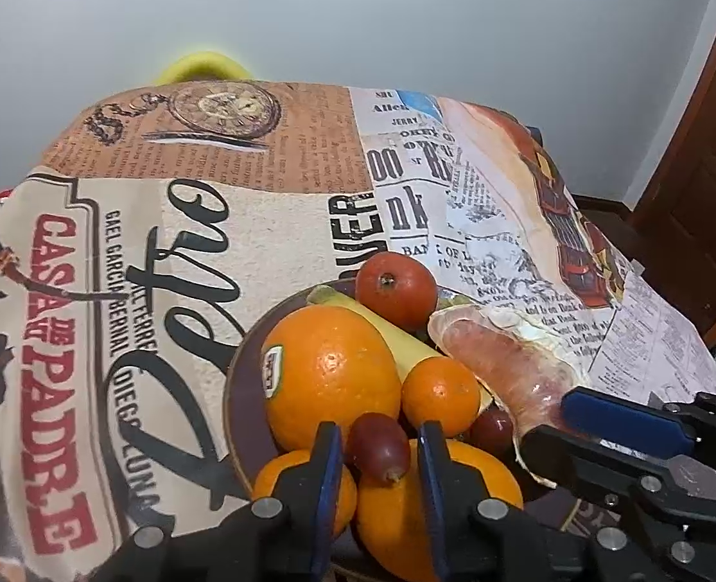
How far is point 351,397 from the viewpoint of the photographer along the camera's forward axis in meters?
0.139

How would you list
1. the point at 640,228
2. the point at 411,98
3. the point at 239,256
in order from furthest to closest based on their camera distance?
the point at 640,228 → the point at 411,98 → the point at 239,256

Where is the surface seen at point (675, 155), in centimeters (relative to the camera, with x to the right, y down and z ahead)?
(159.6, -76.1, 145.7)

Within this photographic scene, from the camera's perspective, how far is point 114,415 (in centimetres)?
16.9

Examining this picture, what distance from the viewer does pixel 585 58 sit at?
1.198 meters

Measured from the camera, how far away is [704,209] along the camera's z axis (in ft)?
4.425

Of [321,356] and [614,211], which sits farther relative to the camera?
[614,211]

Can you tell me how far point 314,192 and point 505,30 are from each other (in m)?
1.226

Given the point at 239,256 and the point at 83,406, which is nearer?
the point at 83,406

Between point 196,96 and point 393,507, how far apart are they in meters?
0.456

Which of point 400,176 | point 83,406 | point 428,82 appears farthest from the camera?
point 428,82

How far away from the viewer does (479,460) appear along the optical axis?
0.129 metres

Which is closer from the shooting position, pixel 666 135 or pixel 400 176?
pixel 400 176

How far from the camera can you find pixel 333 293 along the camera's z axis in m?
0.218

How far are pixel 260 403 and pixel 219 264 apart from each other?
0.132 metres

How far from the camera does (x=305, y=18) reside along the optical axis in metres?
0.951

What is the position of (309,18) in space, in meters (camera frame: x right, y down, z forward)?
(-0.152, -0.804, 0.953)

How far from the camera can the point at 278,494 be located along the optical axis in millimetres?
84

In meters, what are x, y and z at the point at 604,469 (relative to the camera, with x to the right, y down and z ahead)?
(0.077, 0.054, 0.096)

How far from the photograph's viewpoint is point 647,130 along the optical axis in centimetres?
152.7

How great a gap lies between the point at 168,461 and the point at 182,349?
7.0 centimetres

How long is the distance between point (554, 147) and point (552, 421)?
171.6 cm

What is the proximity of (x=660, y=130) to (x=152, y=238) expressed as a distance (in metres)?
2.295
